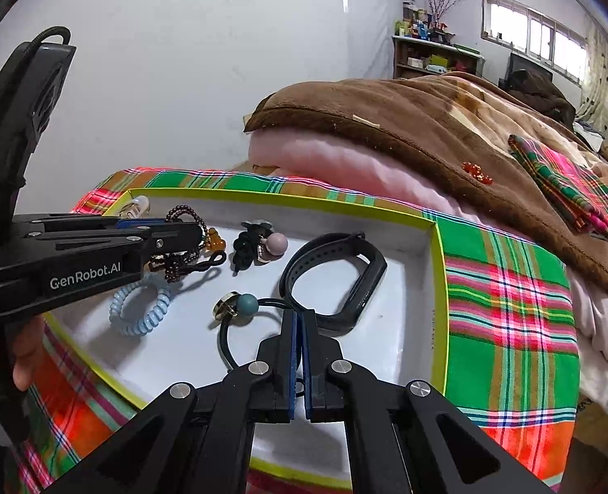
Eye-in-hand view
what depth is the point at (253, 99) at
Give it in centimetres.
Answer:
95.7 centimetres
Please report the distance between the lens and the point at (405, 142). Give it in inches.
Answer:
11.3 inches
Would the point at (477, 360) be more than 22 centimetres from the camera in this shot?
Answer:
no
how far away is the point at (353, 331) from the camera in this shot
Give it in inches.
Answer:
5.3 inches
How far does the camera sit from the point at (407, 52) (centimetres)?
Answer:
148.4 centimetres
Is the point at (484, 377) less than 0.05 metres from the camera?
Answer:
no
